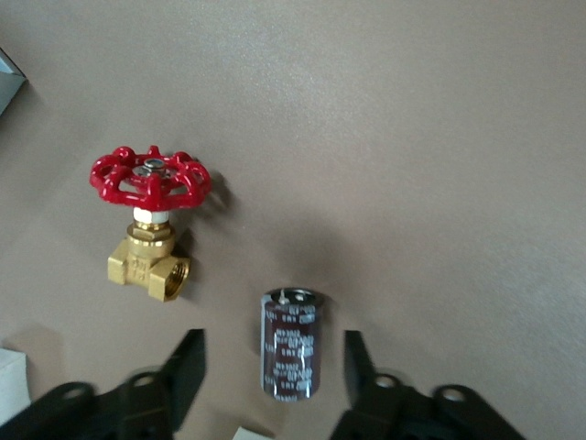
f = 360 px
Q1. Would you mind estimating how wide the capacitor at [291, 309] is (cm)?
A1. A gripper closing on the capacitor at [291, 309] needs an opening of about 2.8 centimetres.

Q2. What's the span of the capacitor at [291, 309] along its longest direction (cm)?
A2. The estimate for the length of the capacitor at [291, 309] is 5.2 centimetres.

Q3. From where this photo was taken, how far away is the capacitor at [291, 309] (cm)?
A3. Along the camera's viewing axis, the capacitor at [291, 309] is 16.1 centimetres out.

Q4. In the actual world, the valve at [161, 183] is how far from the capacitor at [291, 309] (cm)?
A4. distance from the valve at [161, 183] to the capacitor at [291, 309] is roughly 7.9 centimetres

